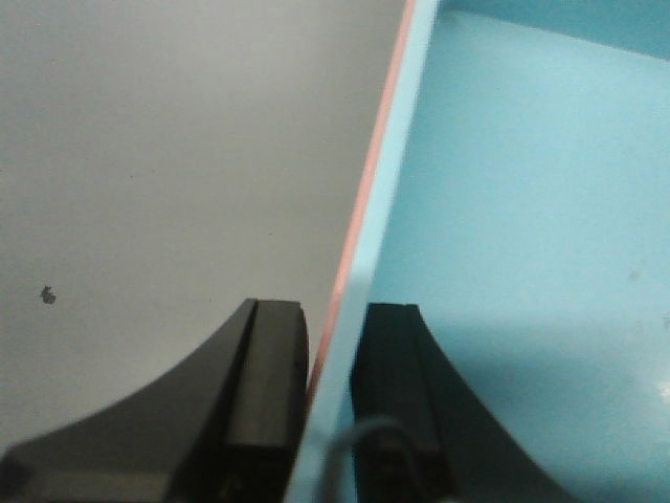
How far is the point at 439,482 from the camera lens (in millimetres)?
67

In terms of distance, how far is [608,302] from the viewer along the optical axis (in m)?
0.18

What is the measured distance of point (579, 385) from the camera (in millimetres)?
180

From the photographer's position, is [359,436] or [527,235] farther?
[527,235]

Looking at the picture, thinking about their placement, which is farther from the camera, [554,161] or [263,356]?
[554,161]

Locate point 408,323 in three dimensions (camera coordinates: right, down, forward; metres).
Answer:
(0.017, 0.019, 0.104)

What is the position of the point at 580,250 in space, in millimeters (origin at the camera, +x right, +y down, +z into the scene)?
(93, 8, 188)

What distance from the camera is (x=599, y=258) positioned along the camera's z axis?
18.8cm

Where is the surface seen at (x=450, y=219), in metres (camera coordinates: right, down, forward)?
(0.047, -0.003, 0.190)

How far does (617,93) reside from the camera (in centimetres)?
20.1

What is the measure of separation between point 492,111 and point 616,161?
4.9cm

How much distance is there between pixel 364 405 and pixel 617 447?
140 millimetres

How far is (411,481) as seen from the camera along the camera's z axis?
0.230 feet

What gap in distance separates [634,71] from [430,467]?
0.638 feet

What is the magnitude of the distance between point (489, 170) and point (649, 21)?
7.4 cm

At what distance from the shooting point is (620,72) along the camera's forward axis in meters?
0.20

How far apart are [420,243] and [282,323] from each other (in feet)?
0.32

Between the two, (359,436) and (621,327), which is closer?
(359,436)

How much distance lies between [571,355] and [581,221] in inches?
1.90

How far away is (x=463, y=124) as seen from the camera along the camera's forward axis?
19.8 cm

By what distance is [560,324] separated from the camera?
7.22 inches
